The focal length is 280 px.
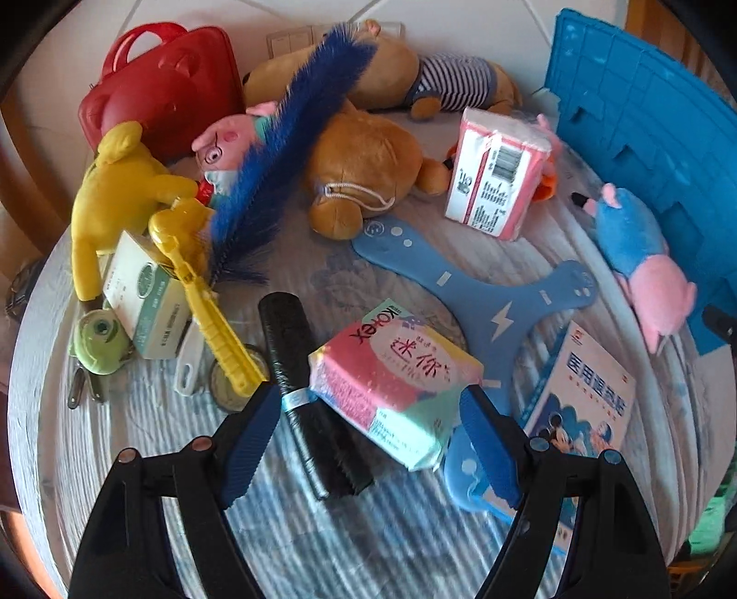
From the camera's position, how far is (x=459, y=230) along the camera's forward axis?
0.27m

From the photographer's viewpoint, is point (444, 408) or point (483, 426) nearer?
point (483, 426)

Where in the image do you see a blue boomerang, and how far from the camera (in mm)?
(475, 286), 226 mm

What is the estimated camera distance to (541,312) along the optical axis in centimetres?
20.9

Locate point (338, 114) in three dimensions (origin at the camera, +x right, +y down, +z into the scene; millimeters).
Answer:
(-26, -177, 209)

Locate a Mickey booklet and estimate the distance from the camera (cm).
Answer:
(585, 401), 15.9 cm

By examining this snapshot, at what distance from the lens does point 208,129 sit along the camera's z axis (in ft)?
0.85

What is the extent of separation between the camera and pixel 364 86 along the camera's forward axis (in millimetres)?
323

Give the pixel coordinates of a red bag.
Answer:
(161,88)

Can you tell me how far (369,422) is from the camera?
0.463ft

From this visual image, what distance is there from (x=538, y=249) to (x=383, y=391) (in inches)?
9.18

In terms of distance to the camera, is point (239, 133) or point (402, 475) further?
point (239, 133)

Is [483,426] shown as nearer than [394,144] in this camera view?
Yes

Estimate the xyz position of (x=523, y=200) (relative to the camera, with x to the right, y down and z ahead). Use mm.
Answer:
(140, -99, 210)

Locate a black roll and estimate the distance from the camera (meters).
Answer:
(309, 396), 0.165 meters

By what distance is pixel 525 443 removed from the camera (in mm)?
70

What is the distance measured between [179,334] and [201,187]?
6.30 inches

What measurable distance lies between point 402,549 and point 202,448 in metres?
0.16

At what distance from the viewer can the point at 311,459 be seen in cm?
15.1

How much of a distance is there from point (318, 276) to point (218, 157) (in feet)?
0.65

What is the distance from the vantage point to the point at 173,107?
10.46 inches

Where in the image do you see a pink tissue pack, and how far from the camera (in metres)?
(498, 184), 0.206 metres
